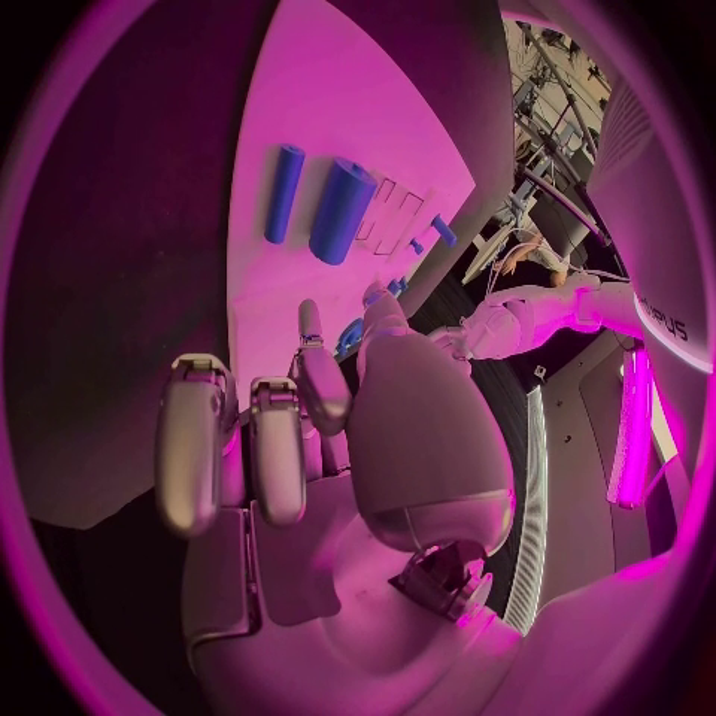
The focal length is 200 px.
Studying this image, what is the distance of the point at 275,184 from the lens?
94mm

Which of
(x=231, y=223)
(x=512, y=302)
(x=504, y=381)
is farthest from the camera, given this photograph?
(x=504, y=381)

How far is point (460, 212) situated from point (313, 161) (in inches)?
14.26

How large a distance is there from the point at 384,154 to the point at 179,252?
0.161 metres

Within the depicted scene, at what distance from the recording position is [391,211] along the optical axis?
0.173 metres

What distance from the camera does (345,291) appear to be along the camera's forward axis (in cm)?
26.9

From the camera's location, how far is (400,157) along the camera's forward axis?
0.475ft

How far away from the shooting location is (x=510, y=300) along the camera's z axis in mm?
340

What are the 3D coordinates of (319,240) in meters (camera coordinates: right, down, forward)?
(-0.025, -0.069, 0.139)

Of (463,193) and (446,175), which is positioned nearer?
(446,175)

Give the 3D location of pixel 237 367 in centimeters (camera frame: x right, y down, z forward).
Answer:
(-13.4, 1.0, 21.2)

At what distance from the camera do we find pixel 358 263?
23.7cm

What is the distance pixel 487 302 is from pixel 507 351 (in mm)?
94

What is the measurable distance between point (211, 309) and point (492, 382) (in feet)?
7.334

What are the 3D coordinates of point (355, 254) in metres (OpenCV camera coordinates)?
(0.003, -0.094, 0.219)

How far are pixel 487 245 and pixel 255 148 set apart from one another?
1.749 metres

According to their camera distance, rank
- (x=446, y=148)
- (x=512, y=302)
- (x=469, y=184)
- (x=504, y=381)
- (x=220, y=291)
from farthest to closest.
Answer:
(x=504, y=381), (x=512, y=302), (x=469, y=184), (x=446, y=148), (x=220, y=291)

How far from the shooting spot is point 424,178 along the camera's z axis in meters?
0.186

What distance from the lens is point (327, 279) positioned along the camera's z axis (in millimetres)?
219

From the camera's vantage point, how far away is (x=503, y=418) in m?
1.613

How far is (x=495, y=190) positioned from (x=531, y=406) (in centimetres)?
284.2

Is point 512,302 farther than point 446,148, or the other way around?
point 512,302
